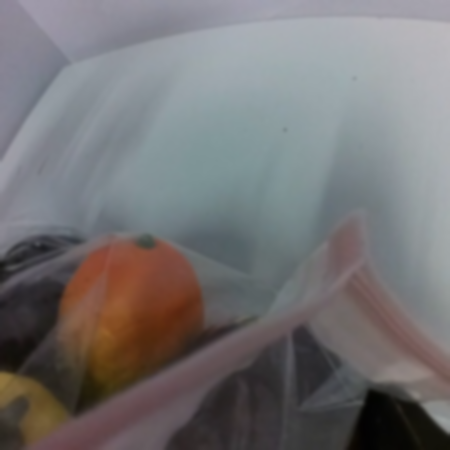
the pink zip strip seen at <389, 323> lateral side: right
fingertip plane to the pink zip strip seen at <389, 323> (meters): 0.039
